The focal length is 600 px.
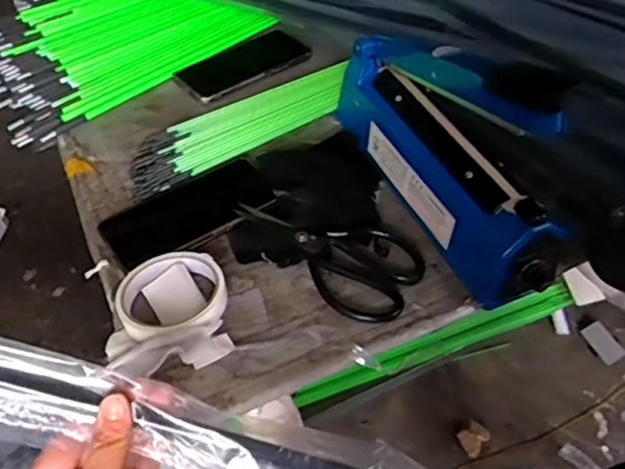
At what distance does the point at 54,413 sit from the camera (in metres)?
0.331

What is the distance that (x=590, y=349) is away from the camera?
1212mm

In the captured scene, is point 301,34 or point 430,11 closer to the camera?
point 430,11

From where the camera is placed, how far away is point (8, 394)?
32.6 centimetres

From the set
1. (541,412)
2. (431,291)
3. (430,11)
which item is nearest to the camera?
(431,291)

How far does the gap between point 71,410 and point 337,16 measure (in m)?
0.532

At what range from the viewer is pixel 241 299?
51.3 centimetres

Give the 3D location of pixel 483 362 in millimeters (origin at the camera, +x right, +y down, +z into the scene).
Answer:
(358, 267, 1253)

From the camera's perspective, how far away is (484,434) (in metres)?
1.135

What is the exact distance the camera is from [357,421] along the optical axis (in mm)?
1184

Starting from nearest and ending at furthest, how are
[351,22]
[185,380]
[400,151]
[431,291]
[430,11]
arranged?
[185,380] < [431,291] < [400,151] < [430,11] < [351,22]

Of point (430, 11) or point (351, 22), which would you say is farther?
point (351, 22)

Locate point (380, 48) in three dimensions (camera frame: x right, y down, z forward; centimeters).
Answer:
(6.7, -18.2, 58.7)

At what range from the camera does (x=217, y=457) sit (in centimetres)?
33.8

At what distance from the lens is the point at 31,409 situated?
0.329m

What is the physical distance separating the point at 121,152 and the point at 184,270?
0.644 ft

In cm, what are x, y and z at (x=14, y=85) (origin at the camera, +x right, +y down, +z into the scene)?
(-34.1, -17.0, 69.0)

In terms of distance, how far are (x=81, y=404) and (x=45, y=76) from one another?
1.636 ft

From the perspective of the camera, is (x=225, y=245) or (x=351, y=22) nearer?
(x=225, y=245)

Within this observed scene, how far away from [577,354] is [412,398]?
0.354 meters

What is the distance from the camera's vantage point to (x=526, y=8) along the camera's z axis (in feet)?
1.854

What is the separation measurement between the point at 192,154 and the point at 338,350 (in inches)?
10.01

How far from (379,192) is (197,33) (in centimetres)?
32.9
